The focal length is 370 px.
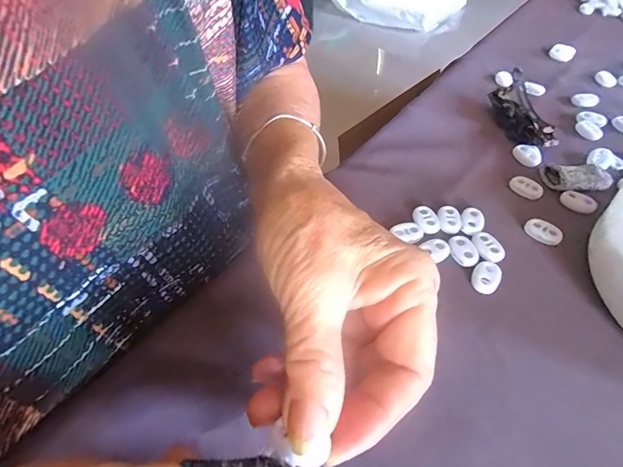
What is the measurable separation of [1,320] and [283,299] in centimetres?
11.5

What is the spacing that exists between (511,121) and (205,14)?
255 millimetres

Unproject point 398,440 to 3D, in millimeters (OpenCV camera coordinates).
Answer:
(40, 94, 169)

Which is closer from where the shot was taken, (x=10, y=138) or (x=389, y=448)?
(x=10, y=138)

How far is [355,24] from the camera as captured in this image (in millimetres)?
1668

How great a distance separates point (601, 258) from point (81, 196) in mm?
267

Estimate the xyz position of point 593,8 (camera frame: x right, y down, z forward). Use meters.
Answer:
(0.363, -0.290, 0.476)

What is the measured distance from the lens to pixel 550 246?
238mm

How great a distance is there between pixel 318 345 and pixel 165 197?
0.108 metres

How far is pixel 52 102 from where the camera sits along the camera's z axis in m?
0.135

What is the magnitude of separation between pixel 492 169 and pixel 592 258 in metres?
0.098

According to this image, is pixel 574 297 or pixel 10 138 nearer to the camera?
pixel 10 138

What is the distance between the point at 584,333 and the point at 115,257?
0.247 meters

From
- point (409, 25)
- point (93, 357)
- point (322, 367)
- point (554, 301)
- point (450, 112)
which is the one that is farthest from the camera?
point (409, 25)

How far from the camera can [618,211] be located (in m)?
0.188

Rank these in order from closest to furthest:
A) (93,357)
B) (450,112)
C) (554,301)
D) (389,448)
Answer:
(389,448) → (93,357) → (554,301) → (450,112)

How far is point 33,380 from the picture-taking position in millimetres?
169

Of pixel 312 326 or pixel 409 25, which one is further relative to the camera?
pixel 409 25

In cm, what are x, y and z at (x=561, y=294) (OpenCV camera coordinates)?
(14.6, 3.6, 21.6)

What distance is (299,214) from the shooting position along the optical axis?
0.151 meters

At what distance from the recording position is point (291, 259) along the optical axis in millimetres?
142

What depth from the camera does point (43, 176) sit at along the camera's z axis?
0.139m

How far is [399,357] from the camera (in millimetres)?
138
